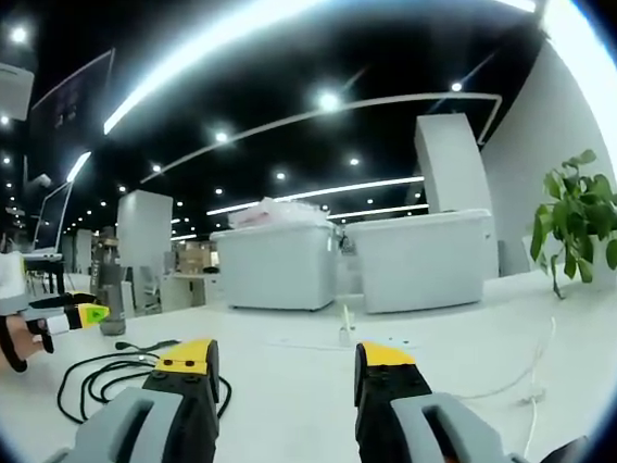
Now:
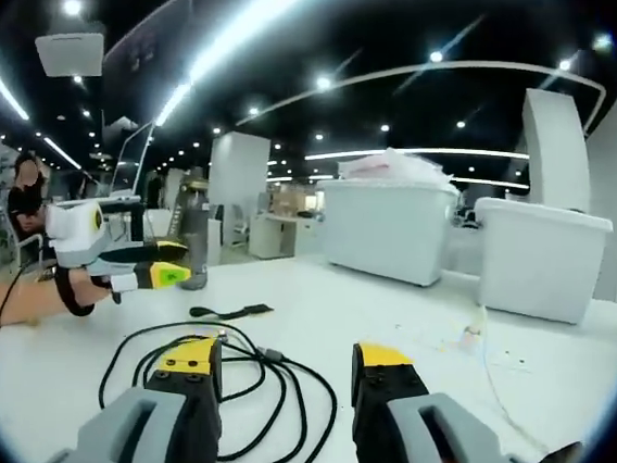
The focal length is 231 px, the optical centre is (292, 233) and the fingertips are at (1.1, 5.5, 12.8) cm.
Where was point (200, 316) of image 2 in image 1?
[124, 349]
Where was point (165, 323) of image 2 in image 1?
[96, 357]
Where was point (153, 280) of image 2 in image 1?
[81, 319]
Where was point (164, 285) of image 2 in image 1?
[90, 323]
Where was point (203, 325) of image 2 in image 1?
[129, 355]
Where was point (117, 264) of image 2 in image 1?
[49, 309]
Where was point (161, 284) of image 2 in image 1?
[88, 322]
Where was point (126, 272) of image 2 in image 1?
[58, 314]
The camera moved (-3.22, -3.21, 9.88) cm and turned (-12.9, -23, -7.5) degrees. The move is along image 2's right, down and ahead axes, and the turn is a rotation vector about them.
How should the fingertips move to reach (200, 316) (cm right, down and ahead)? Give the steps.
Same point in image 1: (124, 349)
Lens distortion: too large to triangulate
Depth ≈ 30.1 cm
Right of the camera ≈ -13.5 cm
Down from the camera ≈ 12.2 cm
Offset = (right, down, depth) − fingertips = (-13.5, 12.2, 30.1) − (1.1, 5.5, 12.8) = (-14.6, 6.7, 17.3) cm
Is that point where the fingertips would close? no
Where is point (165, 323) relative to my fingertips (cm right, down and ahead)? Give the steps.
Same point in image 1: (96, 357)
Lens distortion: too large to triangulate
Depth ≈ 28.3 cm
Right of the camera ≈ -18.8 cm
Down from the camera ≈ 13.3 cm
Offset = (right, down, depth) − fingertips = (-18.8, 13.3, 28.3) − (1.1, 5.5, 12.8) = (-19.9, 7.8, 15.5) cm
Is that point where the fingertips would close? no
